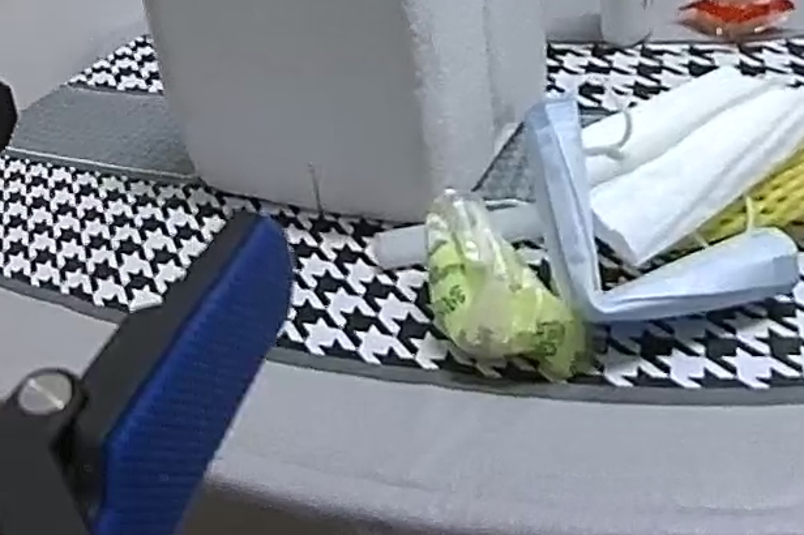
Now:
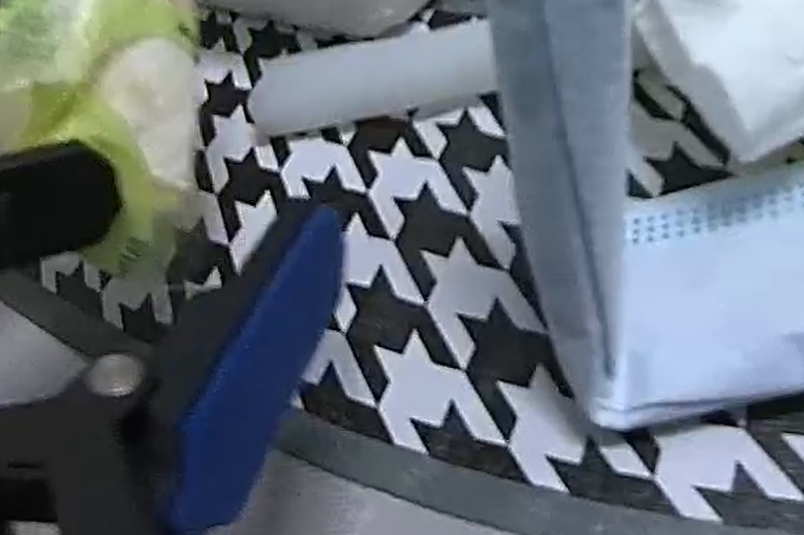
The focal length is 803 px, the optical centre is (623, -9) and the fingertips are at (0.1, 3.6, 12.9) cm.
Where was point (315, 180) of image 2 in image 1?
[417, 287]
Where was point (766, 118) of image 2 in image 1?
[642, 248]
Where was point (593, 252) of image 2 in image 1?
[580, 306]
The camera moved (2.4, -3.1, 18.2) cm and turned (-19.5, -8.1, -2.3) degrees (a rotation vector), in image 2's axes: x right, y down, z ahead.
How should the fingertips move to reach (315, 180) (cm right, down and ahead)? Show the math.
In image 1: (417, 287)
Lens distortion: large, but it has little effect on this depth
Without the rotation = (417, 287) rotated by (19.5, 8.1, 2.3) degrees = (539, -8)
Shift in x = 539 - 315 = 224 px
Pixels from centre = 539 - 623 = -84 px
Depth = (focal length * move right - pixels from centre * move ahead) / shift = (803 * 2.4 - (-84) * 18.2) / 224 = (1927.2 - (-1528.8)) / 224 = 3456 / 224 = 15.4 cm
Right of the camera: about -6.4 cm
Down from the camera: about 3.9 cm
From the fingertips = (right, down, depth) - fingertips = (-6.4, 3.9, 15.4) - (0.1, 3.6, 12.9) = (-6.5, 0.3, 2.5) cm
Between the fingers? no
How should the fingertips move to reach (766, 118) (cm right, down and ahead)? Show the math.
In image 1: (642, 248)
Lens distortion: too large to triangulate
Depth by eye: about 12.2 cm
Right of the camera = (x - centre x) * depth / focal length = (766 - 623) * 12.2 / 803 = 2.2 cm
Down from the camera = (y - centre y) * depth / focal length = (118 - (-9)) * 12.2 / 803 = 1.9 cm
From the fingertips = (right, down, depth) - fingertips = (2.2, 1.9, 12.2) - (0.1, 3.6, 12.9) = (2.1, -1.7, -0.7) cm
Between the fingers? no
